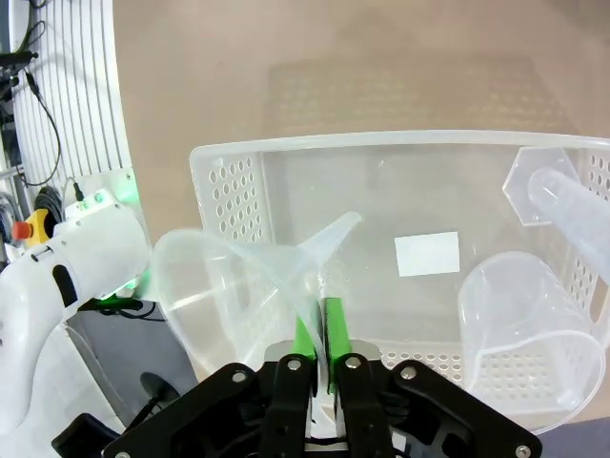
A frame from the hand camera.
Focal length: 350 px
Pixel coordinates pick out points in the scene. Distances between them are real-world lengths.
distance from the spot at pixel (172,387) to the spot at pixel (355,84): 2157 millimetres.
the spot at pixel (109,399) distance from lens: 2191 millimetres.
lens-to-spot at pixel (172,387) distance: 1890 millimetres.
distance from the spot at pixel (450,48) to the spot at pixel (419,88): 38 millimetres.
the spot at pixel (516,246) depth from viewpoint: 241 millimetres.
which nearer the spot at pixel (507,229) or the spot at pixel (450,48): The spot at pixel (450,48).
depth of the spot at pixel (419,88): 220 millimetres.
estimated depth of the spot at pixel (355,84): 232 millimetres.
